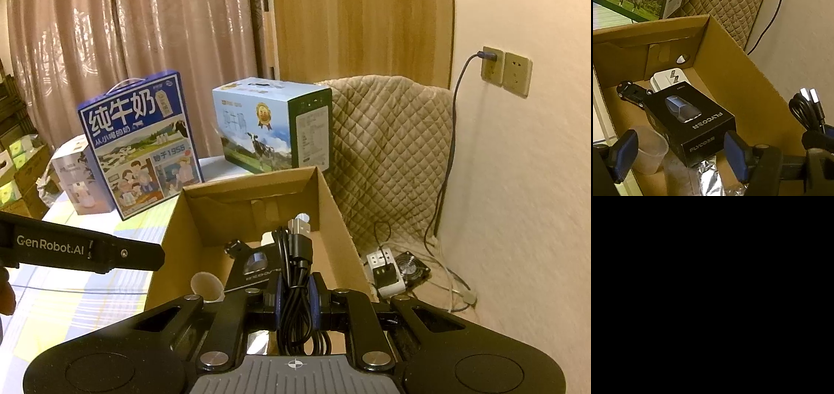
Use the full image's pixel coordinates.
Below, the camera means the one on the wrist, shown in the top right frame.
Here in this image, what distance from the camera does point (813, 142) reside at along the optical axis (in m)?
0.210

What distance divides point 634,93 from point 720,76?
0.481 feet

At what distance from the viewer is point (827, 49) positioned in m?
0.721

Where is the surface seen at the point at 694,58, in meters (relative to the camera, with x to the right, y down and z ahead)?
(-0.036, -0.075, 0.473)

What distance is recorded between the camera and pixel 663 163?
339 mm

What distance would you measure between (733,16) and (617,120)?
0.622 metres

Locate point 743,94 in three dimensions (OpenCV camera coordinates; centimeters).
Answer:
(4.7, -0.5, 39.1)

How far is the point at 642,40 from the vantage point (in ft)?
1.158

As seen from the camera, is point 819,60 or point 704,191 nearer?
point 704,191

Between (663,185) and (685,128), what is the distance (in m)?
0.095

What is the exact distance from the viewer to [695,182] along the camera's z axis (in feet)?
1.002

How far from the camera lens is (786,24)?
2.723 feet

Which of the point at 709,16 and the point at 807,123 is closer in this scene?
the point at 807,123

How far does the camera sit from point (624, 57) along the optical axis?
0.361 meters

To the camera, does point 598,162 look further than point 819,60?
No

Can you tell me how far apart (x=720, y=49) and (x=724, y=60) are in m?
0.019

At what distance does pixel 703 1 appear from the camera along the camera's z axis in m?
0.725
